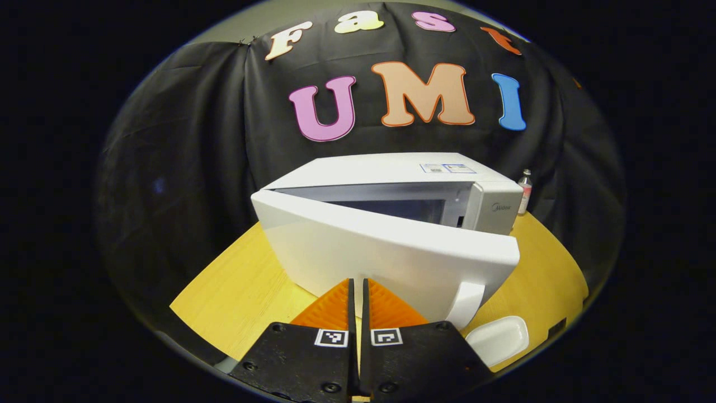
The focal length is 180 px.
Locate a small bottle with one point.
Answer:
(527,192)

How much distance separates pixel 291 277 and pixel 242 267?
204 millimetres

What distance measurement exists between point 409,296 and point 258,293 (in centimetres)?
35.4

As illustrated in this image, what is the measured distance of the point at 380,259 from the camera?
14.1 centimetres

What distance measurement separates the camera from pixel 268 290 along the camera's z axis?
0.332 m

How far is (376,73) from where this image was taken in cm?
47.7

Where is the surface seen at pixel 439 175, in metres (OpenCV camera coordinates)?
(0.117, -0.049, 0.232)

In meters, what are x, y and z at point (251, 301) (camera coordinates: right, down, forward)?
(-0.235, 0.243, 0.291)

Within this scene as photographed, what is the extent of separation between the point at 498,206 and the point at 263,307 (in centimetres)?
46.4

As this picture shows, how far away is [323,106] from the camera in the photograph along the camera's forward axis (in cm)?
59.6

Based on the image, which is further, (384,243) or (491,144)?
(491,144)

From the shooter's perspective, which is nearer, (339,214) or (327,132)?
(339,214)

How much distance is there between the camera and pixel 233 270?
386 mm

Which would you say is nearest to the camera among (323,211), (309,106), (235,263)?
(323,211)

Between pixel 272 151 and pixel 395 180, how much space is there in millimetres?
722

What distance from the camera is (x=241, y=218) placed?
2.573ft

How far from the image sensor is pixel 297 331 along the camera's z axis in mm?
65

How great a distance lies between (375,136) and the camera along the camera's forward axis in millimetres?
604

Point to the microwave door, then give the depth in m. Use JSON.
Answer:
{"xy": [386, 254], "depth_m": 0.134}
